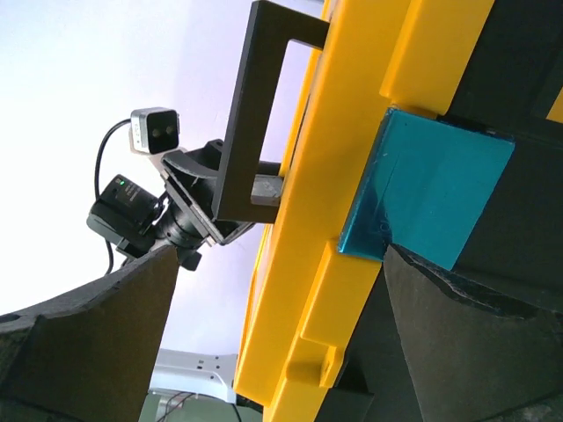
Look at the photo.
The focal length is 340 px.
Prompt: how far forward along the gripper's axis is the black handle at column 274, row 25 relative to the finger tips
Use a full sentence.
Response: Looking down the gripper's axis, the fingertips are behind the black handle at column 274, row 25 by 108 millimeters.

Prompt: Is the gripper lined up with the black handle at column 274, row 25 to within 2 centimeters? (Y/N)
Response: N.

